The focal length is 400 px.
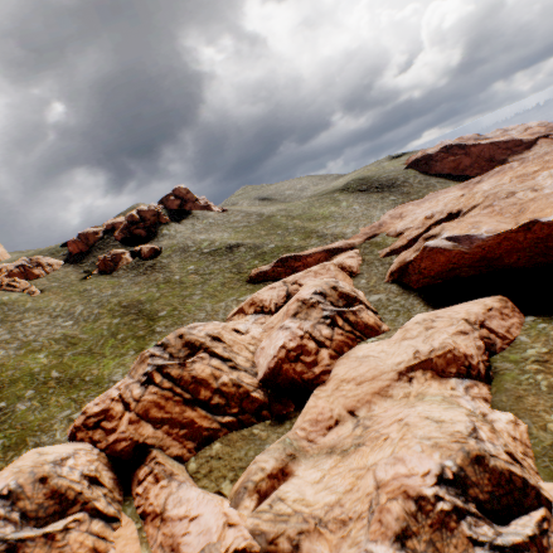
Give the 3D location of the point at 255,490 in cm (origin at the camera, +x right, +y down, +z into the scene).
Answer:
(-137, 1434, 2685)

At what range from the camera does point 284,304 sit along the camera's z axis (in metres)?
51.3

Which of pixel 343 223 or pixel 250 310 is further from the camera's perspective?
pixel 343 223

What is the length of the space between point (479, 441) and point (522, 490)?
293cm

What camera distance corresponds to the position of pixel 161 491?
98.5 ft

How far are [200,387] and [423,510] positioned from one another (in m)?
22.5

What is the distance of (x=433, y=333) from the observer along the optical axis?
117ft

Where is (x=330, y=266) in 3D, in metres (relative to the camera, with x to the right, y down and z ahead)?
(7.72, -1.35, 56.15)

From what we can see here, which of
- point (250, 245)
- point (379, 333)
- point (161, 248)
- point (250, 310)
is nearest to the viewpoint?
point (379, 333)

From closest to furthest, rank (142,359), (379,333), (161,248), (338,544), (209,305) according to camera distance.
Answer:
(338,544) → (142,359) → (379,333) → (209,305) → (161,248)

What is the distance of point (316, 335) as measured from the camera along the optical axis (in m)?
39.4

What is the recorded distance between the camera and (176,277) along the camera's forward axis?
69.3 m

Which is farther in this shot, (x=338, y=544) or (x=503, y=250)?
(x=503, y=250)

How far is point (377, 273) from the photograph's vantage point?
181ft

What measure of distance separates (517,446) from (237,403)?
22044mm

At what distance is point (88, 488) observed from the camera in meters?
29.8

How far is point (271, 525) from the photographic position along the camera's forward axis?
23985 mm

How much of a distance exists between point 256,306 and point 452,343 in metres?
25.0

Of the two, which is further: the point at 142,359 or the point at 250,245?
the point at 250,245

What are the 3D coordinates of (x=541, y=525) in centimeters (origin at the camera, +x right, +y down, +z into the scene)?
(1293, 1219, 1878)

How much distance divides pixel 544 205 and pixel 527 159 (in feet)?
91.1

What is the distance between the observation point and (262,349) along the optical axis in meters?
42.2

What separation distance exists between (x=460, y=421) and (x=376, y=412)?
887 centimetres
